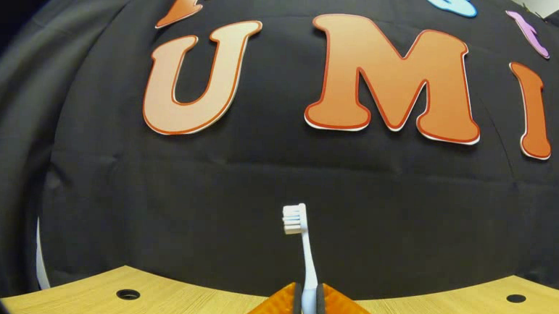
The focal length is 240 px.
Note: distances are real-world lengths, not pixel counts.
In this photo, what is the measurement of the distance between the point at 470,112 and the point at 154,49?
0.819 meters

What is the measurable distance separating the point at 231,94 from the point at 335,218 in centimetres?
35.3

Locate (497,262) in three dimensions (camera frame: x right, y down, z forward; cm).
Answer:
(56.3, 29.4, 33.8)

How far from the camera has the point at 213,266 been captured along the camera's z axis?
452mm

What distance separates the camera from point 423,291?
38.1 centimetres

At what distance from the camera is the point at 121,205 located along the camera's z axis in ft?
1.593

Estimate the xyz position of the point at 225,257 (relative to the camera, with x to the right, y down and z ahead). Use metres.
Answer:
(-0.122, 0.241, 0.449)

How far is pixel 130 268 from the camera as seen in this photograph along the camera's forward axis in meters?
0.484

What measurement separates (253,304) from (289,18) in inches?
29.38

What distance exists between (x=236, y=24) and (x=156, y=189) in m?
0.480

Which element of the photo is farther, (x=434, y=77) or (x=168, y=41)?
(x=168, y=41)

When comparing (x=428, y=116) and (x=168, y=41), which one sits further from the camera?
(x=168, y=41)

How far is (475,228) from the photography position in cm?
37.2

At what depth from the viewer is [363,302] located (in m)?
0.399

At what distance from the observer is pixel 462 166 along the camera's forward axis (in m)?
0.387

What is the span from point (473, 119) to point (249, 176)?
515mm

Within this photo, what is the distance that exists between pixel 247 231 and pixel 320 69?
408 millimetres

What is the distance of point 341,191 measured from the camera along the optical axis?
427 millimetres

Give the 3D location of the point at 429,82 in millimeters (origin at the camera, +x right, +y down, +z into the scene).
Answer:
(310, -196, 397)

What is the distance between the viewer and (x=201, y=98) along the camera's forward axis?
472 mm
